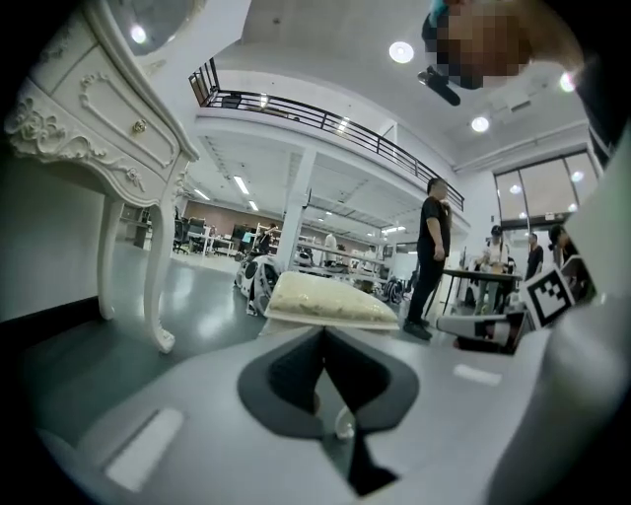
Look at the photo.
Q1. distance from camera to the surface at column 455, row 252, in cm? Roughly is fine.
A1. 373

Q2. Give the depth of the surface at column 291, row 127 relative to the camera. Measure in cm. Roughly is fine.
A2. 212

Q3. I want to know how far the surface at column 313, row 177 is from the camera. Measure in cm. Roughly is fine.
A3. 351

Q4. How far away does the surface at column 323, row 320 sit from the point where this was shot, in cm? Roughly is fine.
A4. 24

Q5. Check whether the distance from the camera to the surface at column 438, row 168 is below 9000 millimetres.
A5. yes

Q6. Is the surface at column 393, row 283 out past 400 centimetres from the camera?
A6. no

